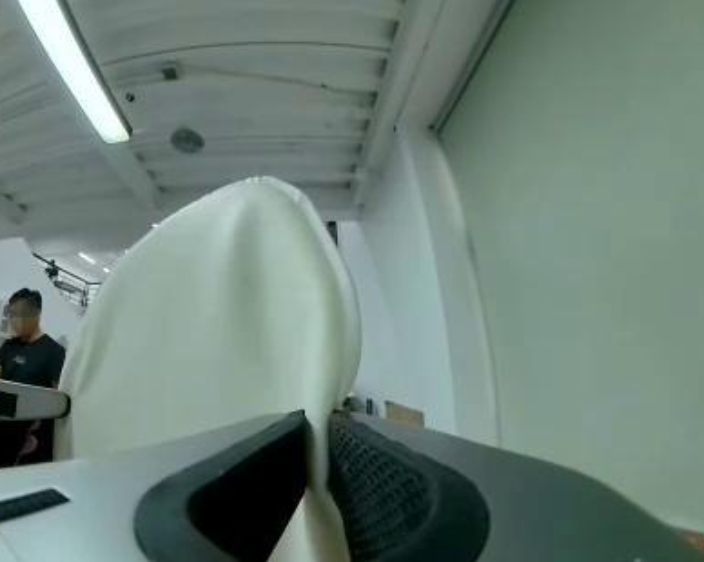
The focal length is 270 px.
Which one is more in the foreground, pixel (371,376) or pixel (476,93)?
Pixel (476,93), I think.
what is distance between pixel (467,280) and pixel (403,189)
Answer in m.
Just about 0.7 m.
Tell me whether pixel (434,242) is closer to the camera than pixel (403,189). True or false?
True.
